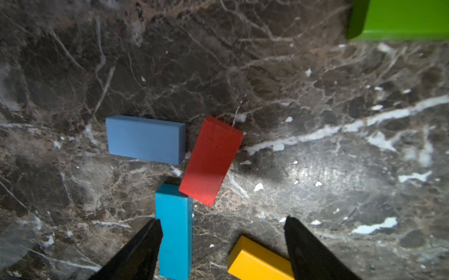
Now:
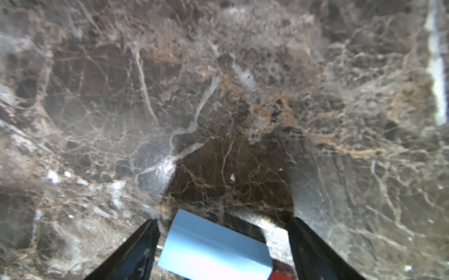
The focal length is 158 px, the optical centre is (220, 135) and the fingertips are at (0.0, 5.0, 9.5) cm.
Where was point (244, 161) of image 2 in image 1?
[142, 62]
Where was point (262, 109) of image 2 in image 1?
[131, 17]
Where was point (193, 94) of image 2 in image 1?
[92, 37]
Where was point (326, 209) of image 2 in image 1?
[214, 61]
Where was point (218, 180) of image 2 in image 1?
[136, 87]
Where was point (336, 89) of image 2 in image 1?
out of view
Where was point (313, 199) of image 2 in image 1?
[201, 59]
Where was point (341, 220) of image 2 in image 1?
[229, 63]
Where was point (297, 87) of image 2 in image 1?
out of view
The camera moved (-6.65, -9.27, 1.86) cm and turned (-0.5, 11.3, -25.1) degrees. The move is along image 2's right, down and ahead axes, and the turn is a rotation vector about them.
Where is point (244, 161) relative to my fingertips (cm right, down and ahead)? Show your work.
In image 1: (142, 62)
Lens distortion: small
Without the rotation = (142, 62) rotated by (0.5, -11.3, 25.1) degrees = (145, 16)
Shift in y = 16 - 161 = -145 px
Pixels from centre = 16 - 135 = -119 px
Depth = (focal length × move down - pixels from centre × move ahead) / shift = (158 × (-9.27) - (-119) × 1.86) / (-145) = (-1464.66 - (-221.34)) / (-145) = -1243.32 / (-145) = 8.6 cm
Right of the camera = (x - centre x) × depth / focal length = (244 - 220) × 8.6 / 158 = 1.3 cm
Down from the camera = (y - centre y) × depth / focal length = (161 - 135) × 8.6 / 158 = 1.4 cm
From the fingertips = (right, down, depth) - fingertips = (1.3, 1.4, 8.6) - (0.0, 5.0, 9.5) = (1.3, -3.6, -0.9) cm
Would the fingertips close on that exact spot? no
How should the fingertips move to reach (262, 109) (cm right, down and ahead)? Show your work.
In image 1: (131, 17)
Lens distortion: small
Without the rotation = (131, 17) rotated by (0.5, -11.3, 25.1) degrees = (155, -35)
Shift in y = -35 - 109 = -144 px
Pixels from centre = -35 - 135 = -170 px
Depth = (focal length × move down - pixels from centre × move ahead) / shift = (158 × (-9.27) - (-170) × 1.86) / (-144) = (-1464.66 - (-316.2)) / (-144) = -1148.46 / (-144) = 8.0 cm
Right of the camera = (x - centre x) × depth / focal length = (262 - 220) × 8.0 / 158 = 2.1 cm
Down from the camera = (y - centre y) × depth / focal length = (109 - 135) × 8.0 / 158 = -1.3 cm
From the fingertips = (right, down, depth) - fingertips = (2.1, -1.3, 8.0) - (0.0, 5.0, 9.5) = (2.1, -6.3, -1.5) cm
Would the fingertips close on that exact spot? no
